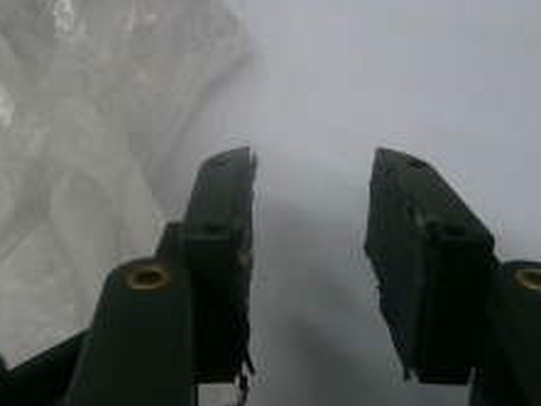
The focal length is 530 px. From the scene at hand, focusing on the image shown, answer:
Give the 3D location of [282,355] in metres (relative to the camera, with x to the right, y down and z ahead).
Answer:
(0.003, 0.036, 0.129)

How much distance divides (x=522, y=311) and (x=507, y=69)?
121 mm

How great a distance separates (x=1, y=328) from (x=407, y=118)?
120mm

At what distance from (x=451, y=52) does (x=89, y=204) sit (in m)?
0.122

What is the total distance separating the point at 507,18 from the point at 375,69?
50mm

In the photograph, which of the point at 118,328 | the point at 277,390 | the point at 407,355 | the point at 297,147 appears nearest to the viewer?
the point at 118,328

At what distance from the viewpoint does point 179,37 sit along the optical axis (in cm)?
16.9

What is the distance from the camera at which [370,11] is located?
0.610 ft

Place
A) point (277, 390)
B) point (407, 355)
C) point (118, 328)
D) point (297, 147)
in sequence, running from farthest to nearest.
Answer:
1. point (297, 147)
2. point (277, 390)
3. point (407, 355)
4. point (118, 328)

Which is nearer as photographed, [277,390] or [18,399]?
[18,399]

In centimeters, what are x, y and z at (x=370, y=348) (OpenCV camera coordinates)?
(2.3, 3.4, 12.8)

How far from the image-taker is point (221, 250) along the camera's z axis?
0.073 metres

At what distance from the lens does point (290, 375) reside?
12.7 cm

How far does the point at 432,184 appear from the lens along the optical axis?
0.088m

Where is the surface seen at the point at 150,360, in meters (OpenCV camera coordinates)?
(-0.013, 0.016, 0.057)

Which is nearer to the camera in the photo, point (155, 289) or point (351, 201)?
point (155, 289)

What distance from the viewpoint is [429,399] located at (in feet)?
0.396

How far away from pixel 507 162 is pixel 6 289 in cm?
13.1

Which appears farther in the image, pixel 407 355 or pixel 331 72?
pixel 331 72

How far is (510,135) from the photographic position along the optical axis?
0.152 meters

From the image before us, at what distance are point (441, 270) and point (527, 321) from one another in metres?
0.013

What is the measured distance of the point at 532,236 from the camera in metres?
0.136

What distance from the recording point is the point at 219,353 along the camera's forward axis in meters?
0.078
